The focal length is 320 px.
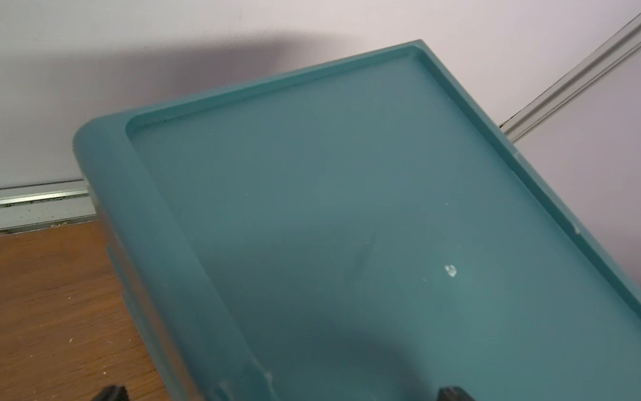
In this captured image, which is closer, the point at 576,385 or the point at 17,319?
the point at 576,385

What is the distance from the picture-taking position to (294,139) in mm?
123

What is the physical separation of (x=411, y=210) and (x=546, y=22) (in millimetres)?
387

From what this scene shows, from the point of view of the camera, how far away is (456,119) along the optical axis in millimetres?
174

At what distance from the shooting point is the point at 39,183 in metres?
0.276

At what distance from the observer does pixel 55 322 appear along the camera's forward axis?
238 millimetres

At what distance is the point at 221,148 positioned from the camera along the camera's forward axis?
4.24 inches

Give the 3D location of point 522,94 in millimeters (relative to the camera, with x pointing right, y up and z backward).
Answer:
(301, 150, -518)

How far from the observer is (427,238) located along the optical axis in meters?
0.131

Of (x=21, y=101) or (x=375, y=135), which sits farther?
(x=21, y=101)

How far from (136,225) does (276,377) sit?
5.1 centimetres

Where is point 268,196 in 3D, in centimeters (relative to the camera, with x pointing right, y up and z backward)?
(-1.8, 0.1, -10.8)

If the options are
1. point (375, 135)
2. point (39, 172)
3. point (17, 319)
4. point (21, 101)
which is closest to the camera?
point (375, 135)

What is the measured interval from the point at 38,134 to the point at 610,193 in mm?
732

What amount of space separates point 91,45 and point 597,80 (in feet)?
2.120

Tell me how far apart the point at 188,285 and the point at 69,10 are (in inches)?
7.86

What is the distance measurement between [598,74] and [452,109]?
484mm

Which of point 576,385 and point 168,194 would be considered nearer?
point 168,194

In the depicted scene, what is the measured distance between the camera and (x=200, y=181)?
0.099 metres

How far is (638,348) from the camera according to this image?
0.154 metres

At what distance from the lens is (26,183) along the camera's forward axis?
26.8 centimetres

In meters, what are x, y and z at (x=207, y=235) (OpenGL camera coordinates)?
(-0.034, -0.010, -0.093)

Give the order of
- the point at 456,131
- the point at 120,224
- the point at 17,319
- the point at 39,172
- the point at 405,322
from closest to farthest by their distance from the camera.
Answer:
the point at 120,224
the point at 405,322
the point at 456,131
the point at 17,319
the point at 39,172
